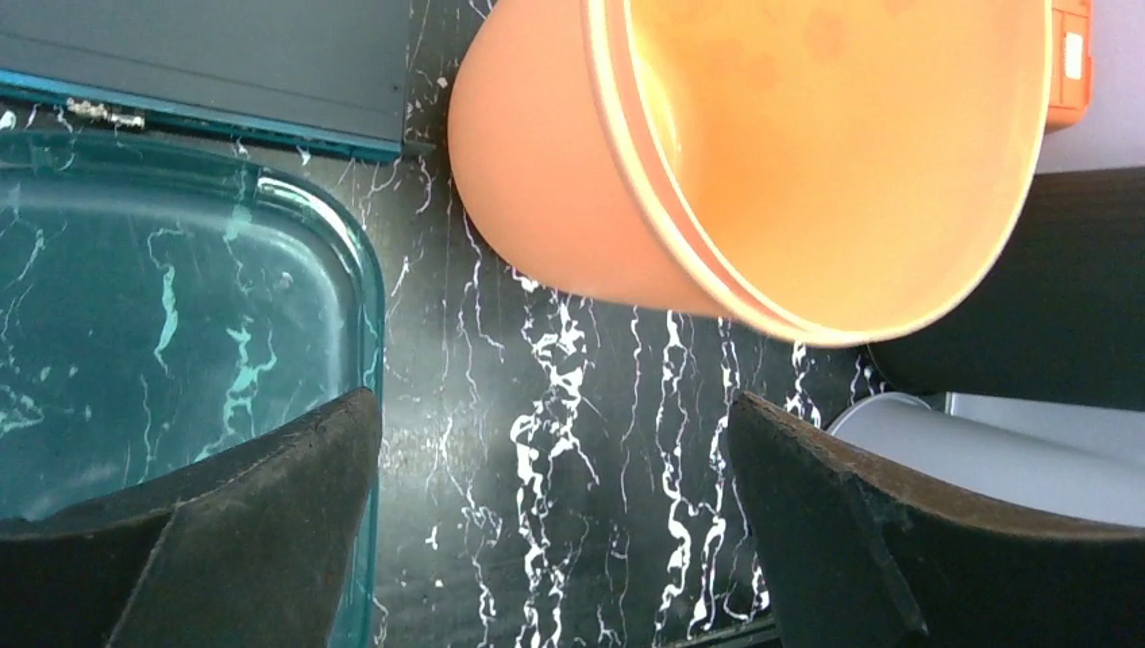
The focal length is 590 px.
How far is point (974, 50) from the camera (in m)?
0.283
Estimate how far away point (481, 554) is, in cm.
42.8
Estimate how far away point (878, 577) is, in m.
0.079
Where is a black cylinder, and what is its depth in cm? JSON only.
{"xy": [1039, 340], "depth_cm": 46.1}
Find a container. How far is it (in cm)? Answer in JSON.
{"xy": [725, 154], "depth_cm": 43.4}
